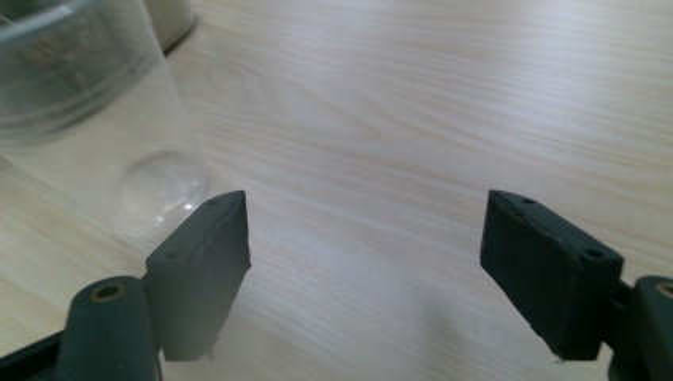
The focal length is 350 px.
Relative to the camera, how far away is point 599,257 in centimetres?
6.5

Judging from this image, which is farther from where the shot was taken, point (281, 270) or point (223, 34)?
point (223, 34)

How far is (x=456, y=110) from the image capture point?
18.7 centimetres

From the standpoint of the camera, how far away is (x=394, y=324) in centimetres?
12.8

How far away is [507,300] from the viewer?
131 millimetres

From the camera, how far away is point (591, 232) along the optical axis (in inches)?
5.70

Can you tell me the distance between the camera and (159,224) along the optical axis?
154mm

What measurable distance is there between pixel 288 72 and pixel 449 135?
10.3cm

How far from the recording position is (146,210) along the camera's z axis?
152mm

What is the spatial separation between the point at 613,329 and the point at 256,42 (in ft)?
0.754

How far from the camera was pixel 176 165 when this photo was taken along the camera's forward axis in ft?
0.505

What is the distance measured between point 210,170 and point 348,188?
6.9 cm

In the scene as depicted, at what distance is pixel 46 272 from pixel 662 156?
0.282 metres

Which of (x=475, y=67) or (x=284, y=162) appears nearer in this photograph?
(x=284, y=162)

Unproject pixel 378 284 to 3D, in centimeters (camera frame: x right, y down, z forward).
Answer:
(1.7, 3.7, 13.6)

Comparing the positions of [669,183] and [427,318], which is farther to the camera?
[669,183]

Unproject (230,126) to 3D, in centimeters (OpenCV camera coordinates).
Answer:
(-5.7, -3.5, 18.7)

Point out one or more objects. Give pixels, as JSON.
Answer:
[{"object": "cup", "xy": [96, 111]}]
